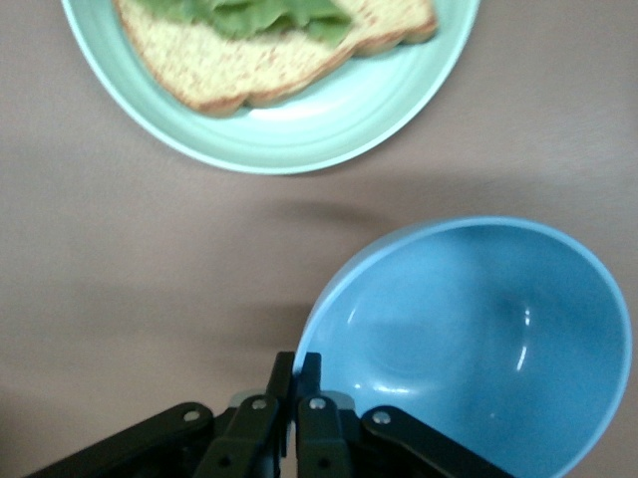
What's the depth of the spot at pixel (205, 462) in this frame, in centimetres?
That's 8.6 cm.
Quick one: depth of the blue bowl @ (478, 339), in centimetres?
About 19.9 cm.
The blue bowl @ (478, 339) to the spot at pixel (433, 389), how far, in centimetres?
roughly 3.6 cm
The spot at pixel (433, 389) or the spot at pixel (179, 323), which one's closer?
The spot at pixel (433, 389) sits closer.
